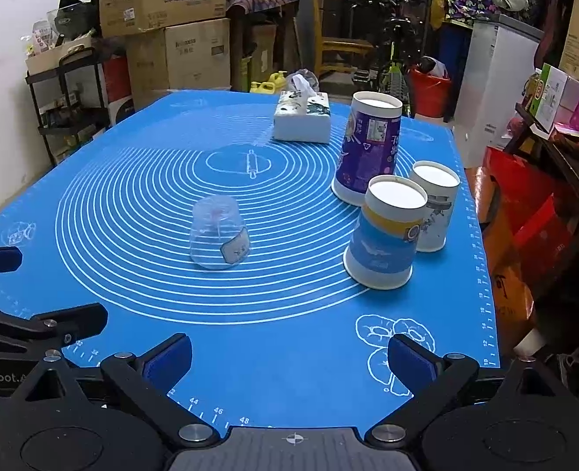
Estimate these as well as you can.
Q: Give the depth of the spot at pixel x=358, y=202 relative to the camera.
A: 38.6 centimetres
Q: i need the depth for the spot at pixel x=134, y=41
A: 101.1 centimetres
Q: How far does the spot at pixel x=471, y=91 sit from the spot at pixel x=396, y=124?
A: 151.0 centimetres
